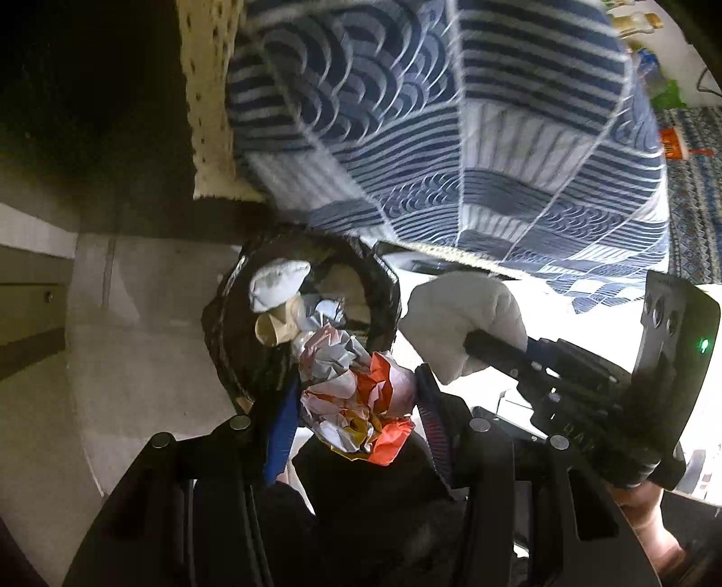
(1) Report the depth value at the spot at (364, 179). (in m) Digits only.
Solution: 0.164
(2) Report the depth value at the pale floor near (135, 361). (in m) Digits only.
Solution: 0.615
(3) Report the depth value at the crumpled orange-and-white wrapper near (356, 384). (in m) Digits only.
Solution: 0.096
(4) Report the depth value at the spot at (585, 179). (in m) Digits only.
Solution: 0.118
